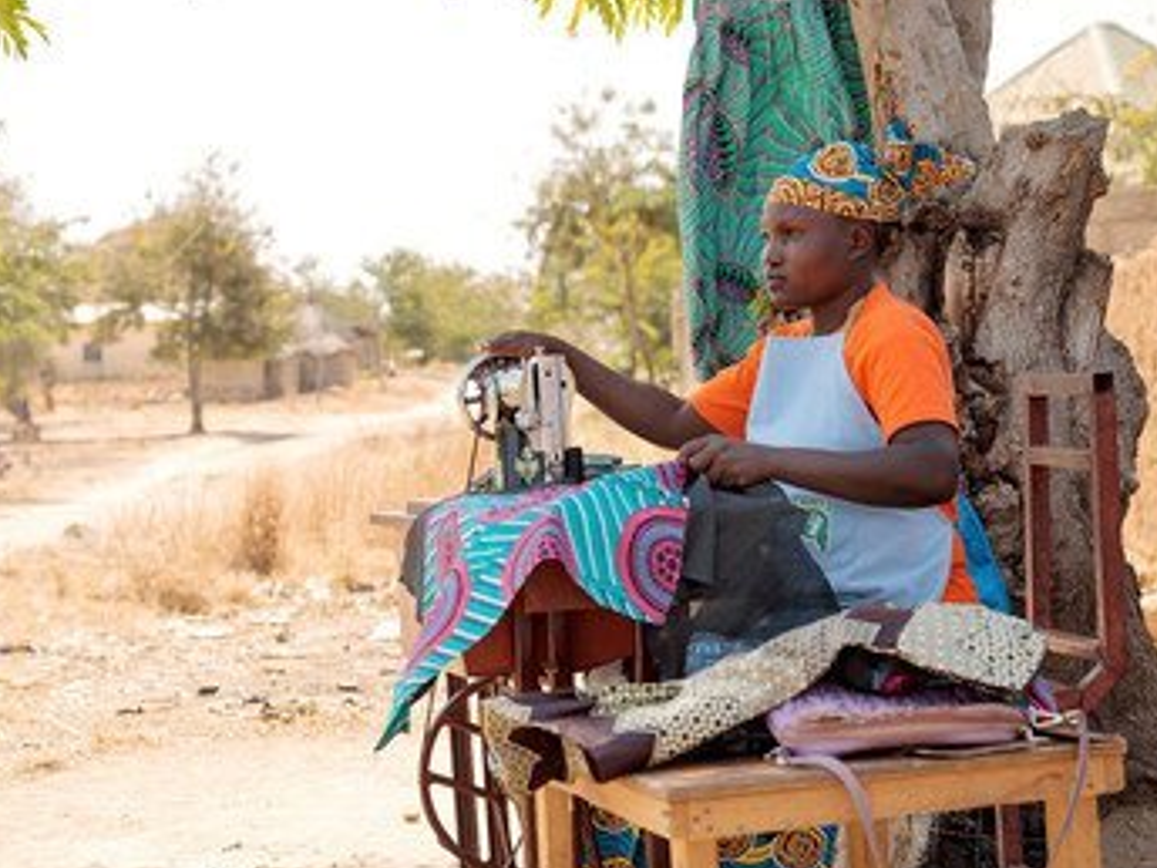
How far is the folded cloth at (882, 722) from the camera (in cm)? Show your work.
Edges: (766, 720), (1027, 731)
Physical size ≈ 39.5 cm
Size in the image = √((1027 − 766)² + (731 − 720)²) = 261 px
Focal length ≈ 2080 px
Depth = focal length × physical size ÷ size in the image = 2080 × 39.5 ÷ 261 = 314.8 cm
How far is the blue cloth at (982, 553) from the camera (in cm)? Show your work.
Edges: (961, 493), (1008, 614)
Physical size ≈ 27.0 cm
Size in the image = √((1008 − 961)² + (614 − 493)²) = 130 px
Depth = focal length × physical size ÷ size in the image = 2080 × 27.0 ÷ 130 = 432.0 cm
